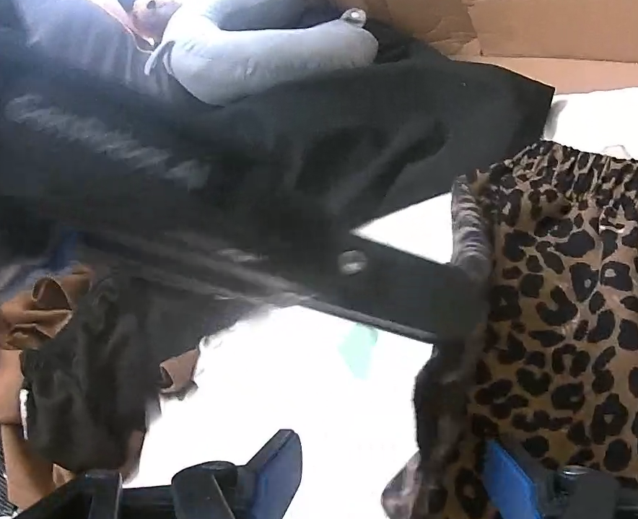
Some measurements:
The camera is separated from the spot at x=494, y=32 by 56.0 centimeters.
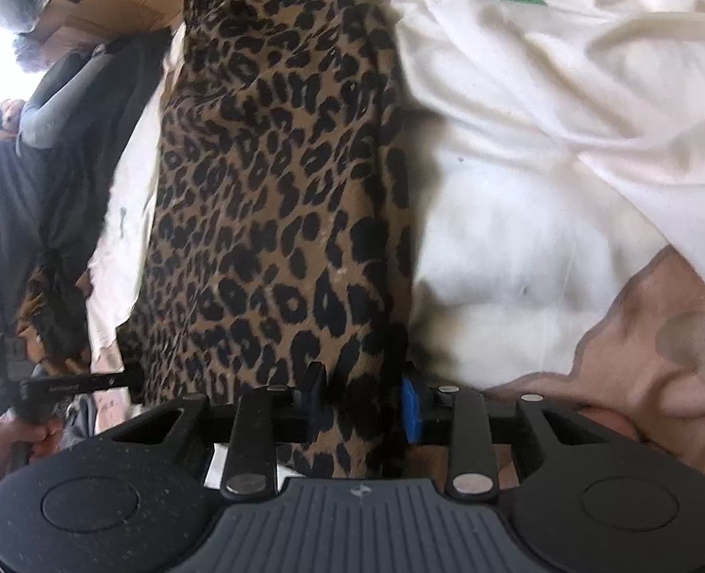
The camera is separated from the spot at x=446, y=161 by 15.1 centimeters.
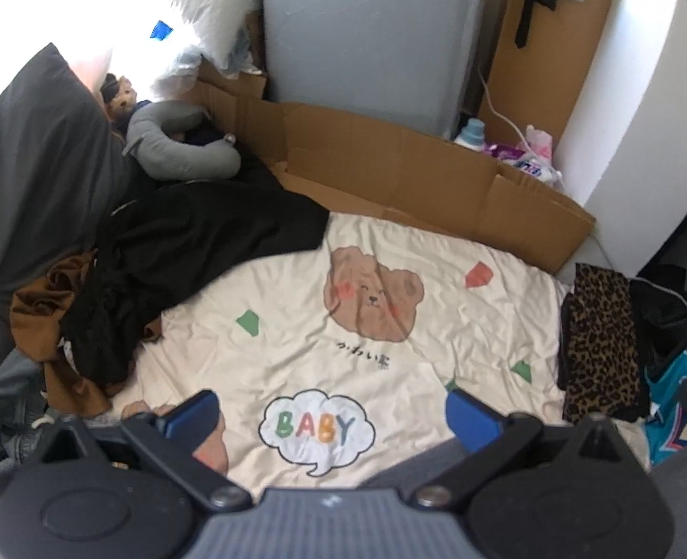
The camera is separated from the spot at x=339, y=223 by 74.3 centimeters.
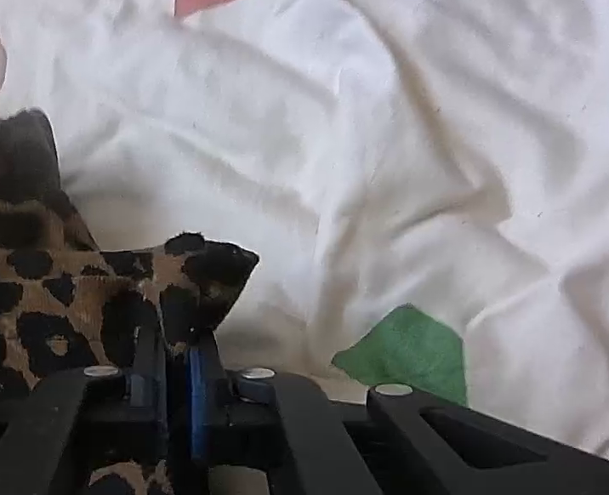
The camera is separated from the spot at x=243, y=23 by 29.7 centimeters.
